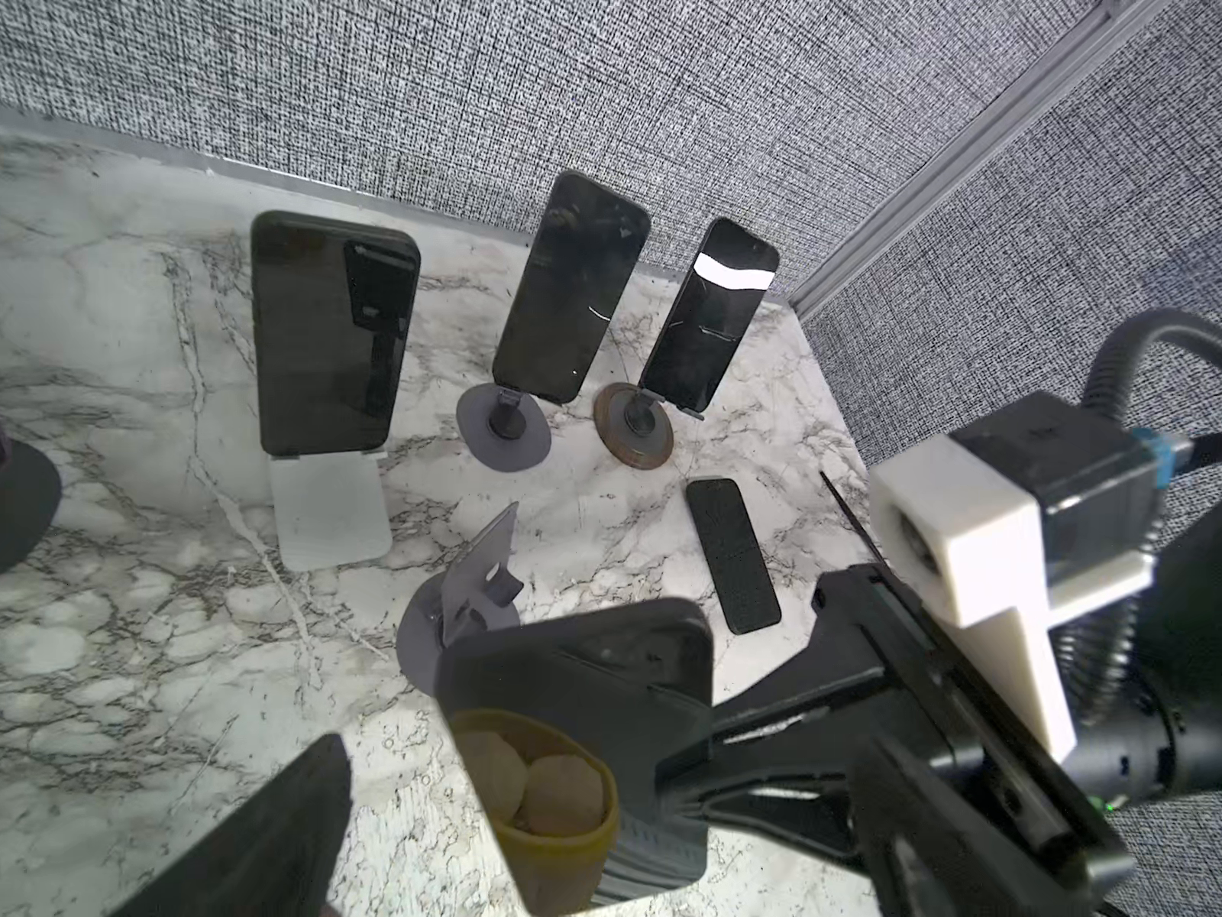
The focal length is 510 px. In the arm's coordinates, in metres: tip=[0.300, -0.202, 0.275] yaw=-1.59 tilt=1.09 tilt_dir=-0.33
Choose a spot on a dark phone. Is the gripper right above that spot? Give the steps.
Dark phone: pixel (737, 262)
Going straight down, the gripper lands at: (486, 778)
Error right in the image ≈ 0.195 m
Error up in the image ≈ 0.355 m
Image right, in the arm's axes = (cos(yaw), sin(yaw)) = (cos(-1.59), sin(-1.59)) = (-0.019, -1.000)
Image up, in the arm's axes = (-sin(yaw), cos(yaw)) = (1.000, -0.019)
Move = error right × image right + error up × image up = 0.195 × (-0.019, -1.000) + 0.355 × (1.000, -0.019) = (0.351, -0.202) m
Target = tip + move = (0.300, -0.202) + (0.351, -0.202) = (0.651, -0.404) m
Length of the move = √(0.351² + (-0.202)²) = 0.405 m
Lined up (within 0.02 m)? 0.405 ≥ 0.02, so no
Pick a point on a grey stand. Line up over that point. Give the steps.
Grey stand: pixel (502, 422)
Going straight down, the gripper lands at: (486, 778)
Error right in the image ≈ 0.059 m
Error up in the image ≈ 0.257 m
Image right, in the arm's axes = (cos(yaw), sin(yaw)) = (cos(-1.59), sin(-1.59)) = (-0.019, -1.000)
Image up, in the arm's axes = (-sin(yaw), cos(yaw)) = (1.000, -0.019)
Move = error right × image right + error up × image up = 0.059 × (-0.019, -1.000) + 0.257 × (1.000, -0.019) = (0.256, -0.064) m
Target = tip + move = (0.300, -0.202) + (0.256, -0.064) = (0.556, -0.266) m
Length of the move = √(0.256² + (-0.064)²) = 0.264 m
Lined up to begin with (within 0.02 m)? 0.264 ≥ 0.02, so no
